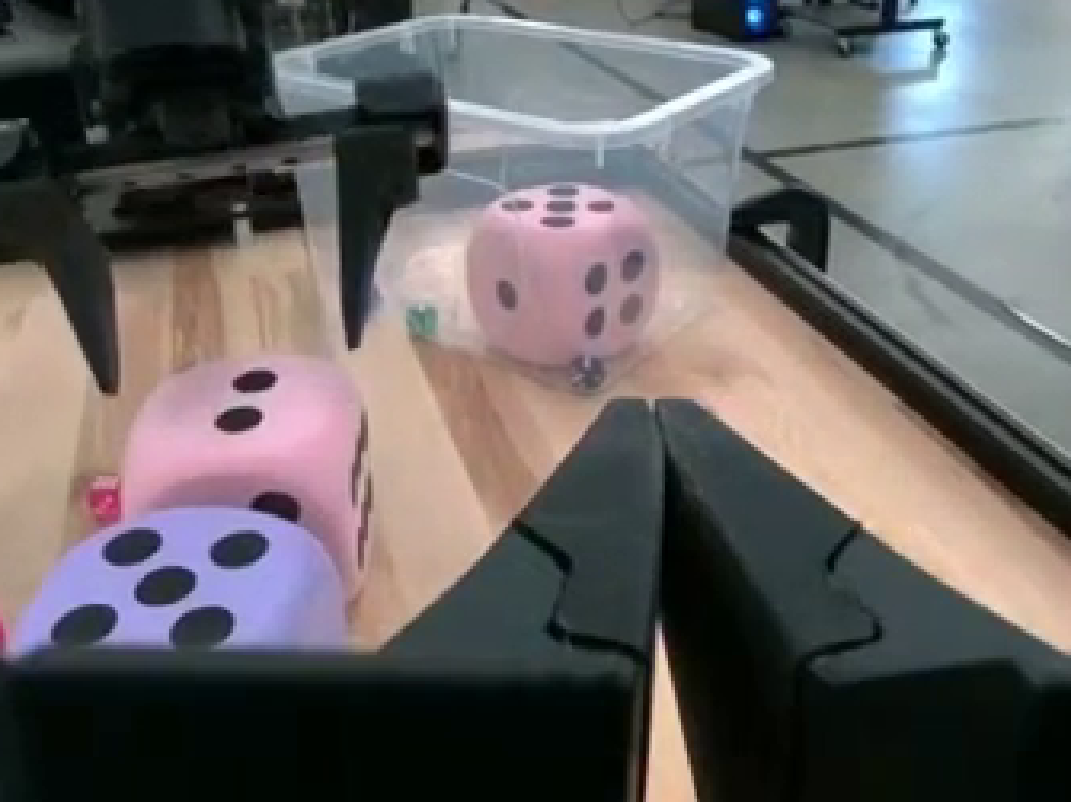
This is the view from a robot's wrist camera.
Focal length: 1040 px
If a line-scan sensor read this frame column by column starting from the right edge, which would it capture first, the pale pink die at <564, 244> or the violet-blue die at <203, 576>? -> The pale pink die
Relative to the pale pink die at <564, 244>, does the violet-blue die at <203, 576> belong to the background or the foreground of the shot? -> The foreground
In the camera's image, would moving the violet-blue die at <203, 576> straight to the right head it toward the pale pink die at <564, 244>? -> Yes
